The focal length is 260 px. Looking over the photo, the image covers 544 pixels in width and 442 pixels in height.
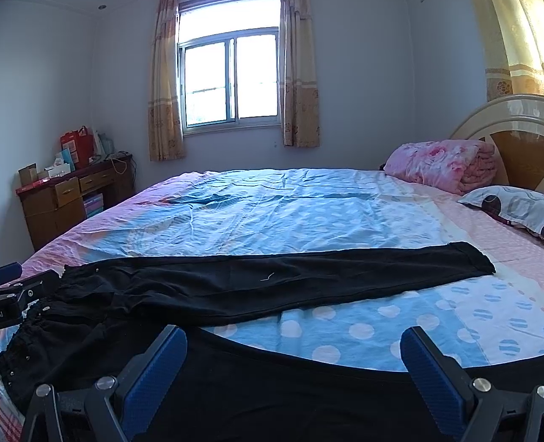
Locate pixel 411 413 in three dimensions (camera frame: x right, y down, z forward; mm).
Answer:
(116, 159, 150)

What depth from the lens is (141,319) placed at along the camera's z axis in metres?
0.298

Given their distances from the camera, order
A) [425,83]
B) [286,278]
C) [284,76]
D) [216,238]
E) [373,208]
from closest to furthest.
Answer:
[286,278], [216,238], [373,208], [425,83], [284,76]

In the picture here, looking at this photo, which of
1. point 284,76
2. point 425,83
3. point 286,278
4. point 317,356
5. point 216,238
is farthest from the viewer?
point 284,76

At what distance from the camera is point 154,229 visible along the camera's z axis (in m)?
0.651

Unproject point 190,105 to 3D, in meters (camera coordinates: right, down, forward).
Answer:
(-1.062, -1.505, 3.009)

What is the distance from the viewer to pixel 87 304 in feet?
1.074

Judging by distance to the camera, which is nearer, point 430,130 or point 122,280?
point 122,280

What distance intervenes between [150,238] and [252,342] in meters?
0.435

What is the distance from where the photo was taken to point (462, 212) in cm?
72.0

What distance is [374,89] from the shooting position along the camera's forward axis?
2574 millimetres

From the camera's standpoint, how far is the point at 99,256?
49.7 centimetres

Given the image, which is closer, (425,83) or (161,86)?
(425,83)

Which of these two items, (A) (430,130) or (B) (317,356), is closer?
(B) (317,356)

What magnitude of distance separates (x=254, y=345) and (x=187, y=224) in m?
0.485

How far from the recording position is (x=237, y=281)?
39.6cm

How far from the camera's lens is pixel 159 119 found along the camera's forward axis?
2830 millimetres

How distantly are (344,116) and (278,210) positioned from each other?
2.399 m

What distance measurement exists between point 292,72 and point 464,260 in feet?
9.319

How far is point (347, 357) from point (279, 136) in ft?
9.340

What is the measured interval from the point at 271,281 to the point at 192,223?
365 millimetres

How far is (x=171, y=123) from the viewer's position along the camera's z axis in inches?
112.99

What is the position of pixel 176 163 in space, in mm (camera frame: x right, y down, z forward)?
(-1194, -743, 3065)
